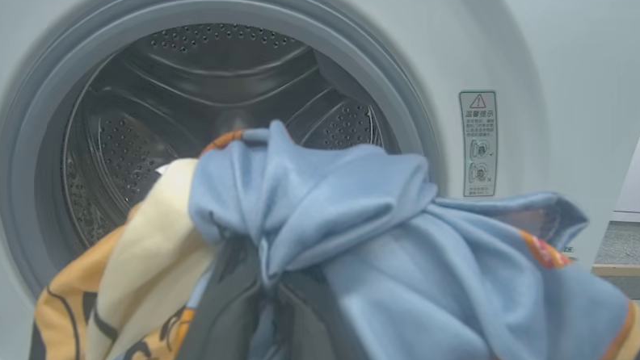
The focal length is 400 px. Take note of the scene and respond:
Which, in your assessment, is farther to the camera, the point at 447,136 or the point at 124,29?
the point at 447,136

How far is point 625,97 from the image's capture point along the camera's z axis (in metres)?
0.292

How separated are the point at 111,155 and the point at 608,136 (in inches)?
23.93

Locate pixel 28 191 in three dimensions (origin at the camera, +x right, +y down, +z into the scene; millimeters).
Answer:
(-206, 8, 261)

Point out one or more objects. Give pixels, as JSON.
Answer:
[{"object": "clothes", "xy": [392, 270]}]

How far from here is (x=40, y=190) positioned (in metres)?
0.272

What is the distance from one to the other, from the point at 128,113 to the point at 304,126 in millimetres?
270

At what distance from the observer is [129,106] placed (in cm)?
57.9

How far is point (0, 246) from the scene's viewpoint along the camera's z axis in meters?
0.268

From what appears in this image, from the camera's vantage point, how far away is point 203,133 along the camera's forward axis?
603 mm

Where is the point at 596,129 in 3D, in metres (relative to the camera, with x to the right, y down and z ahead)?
(0.193, -0.035, 0.297)

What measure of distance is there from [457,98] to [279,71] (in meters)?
0.340

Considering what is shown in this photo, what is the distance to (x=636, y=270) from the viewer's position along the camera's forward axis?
3.944 ft

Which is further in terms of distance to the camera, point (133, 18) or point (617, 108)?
point (617, 108)

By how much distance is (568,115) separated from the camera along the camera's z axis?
28.9cm

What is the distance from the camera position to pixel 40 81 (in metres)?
0.237

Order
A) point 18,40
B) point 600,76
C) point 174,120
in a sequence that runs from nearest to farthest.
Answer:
point 18,40 < point 600,76 < point 174,120

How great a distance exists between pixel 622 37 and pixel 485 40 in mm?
91
